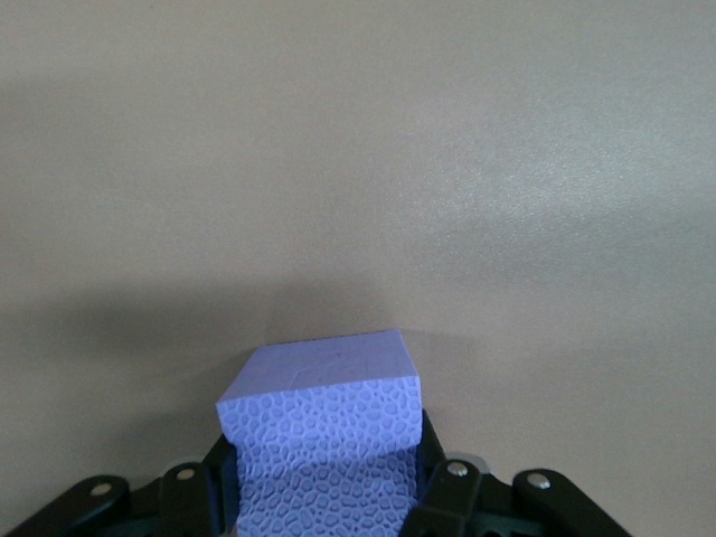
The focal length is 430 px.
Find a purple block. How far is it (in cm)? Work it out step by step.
Position in the image: (311, 408)
Endpoints: (238, 451), (420, 429)
Span in the image = sqrt((420 - 238)^2 + (451 - 429)^2) = 183 px
Actual span ≈ 5.3 cm
Depth = focal length * actual span / span in the image = 430 * 5.3 / 183 = 12.5 cm
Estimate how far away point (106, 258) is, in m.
0.188
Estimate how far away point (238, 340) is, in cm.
18.8
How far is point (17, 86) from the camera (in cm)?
18.5
